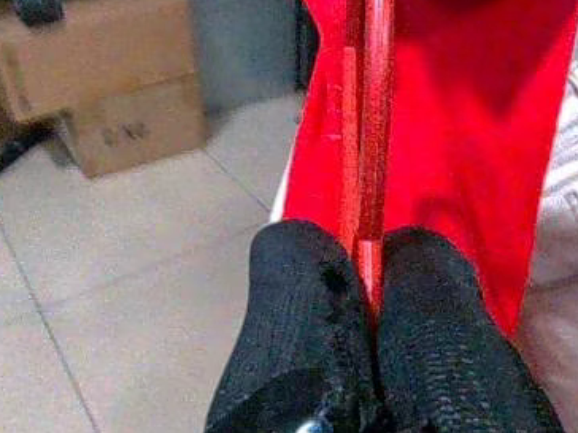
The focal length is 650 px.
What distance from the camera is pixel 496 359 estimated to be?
6.5 cm

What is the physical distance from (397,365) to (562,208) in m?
0.33

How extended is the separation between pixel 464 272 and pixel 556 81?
0.14 m

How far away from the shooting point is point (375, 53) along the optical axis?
0.299ft

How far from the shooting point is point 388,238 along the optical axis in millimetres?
92

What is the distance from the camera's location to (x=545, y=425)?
0.205 feet

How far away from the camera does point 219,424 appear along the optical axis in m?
0.06

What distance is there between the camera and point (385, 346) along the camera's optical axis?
0.07m

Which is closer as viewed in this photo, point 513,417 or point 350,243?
point 513,417

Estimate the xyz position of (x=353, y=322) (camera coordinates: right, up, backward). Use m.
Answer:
(0.007, -0.012, -0.070)

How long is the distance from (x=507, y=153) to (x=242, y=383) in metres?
0.15

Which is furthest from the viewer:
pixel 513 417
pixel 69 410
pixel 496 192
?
pixel 69 410

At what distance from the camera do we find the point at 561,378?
41.5 cm

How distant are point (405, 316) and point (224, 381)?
0.069 feet

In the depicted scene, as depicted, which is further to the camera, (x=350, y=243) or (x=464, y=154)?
(x=464, y=154)

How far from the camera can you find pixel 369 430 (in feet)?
0.20

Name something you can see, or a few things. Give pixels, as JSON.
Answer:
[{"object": "hanger", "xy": [370, 56]}]

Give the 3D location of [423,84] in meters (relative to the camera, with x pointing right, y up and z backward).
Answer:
(0.041, 0.040, -0.194)
